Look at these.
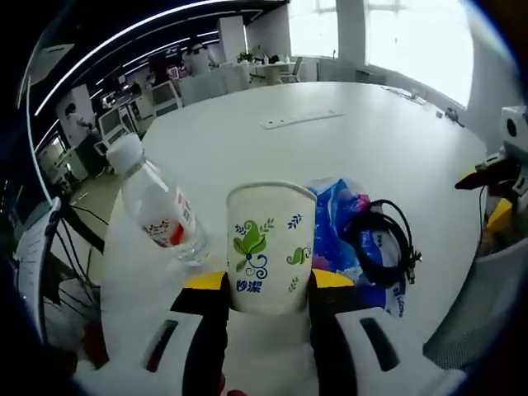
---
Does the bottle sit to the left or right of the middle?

left

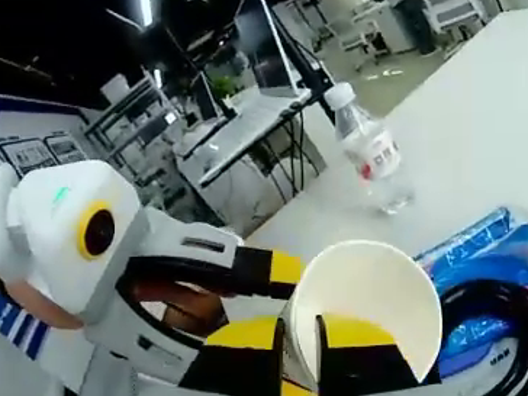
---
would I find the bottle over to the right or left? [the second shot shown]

right

